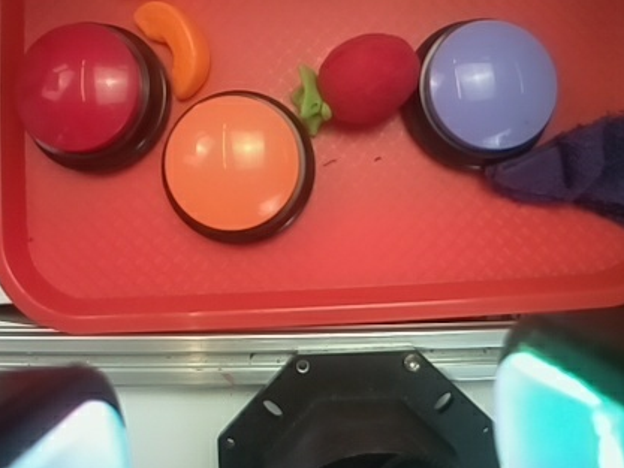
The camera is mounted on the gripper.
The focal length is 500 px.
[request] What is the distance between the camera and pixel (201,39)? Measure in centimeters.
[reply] 28.5 cm
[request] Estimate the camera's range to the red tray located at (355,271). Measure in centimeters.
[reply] 29.5 cm
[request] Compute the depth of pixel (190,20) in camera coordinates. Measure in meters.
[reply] 0.289 m
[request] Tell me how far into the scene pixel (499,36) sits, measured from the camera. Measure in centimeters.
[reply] 26.6 cm
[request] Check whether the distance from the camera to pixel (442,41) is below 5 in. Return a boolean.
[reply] False
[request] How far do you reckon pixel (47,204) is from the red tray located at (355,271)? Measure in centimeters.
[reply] 19.1 cm
